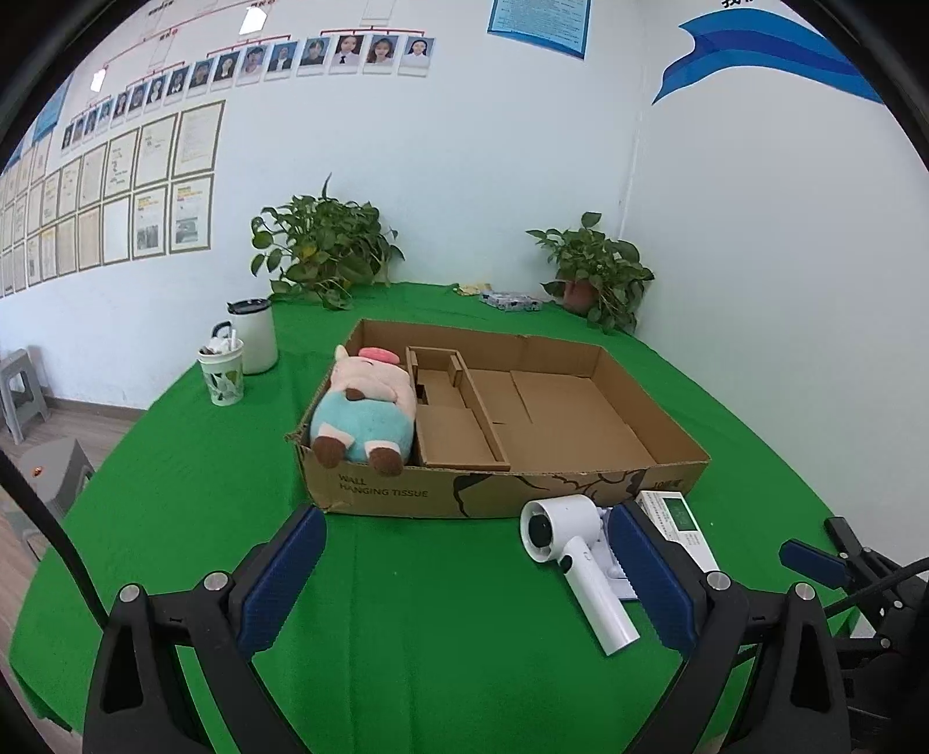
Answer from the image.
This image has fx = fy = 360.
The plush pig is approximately 98 mm in width.
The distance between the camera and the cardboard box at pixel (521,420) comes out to 536 mm.
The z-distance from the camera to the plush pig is 318 mm.
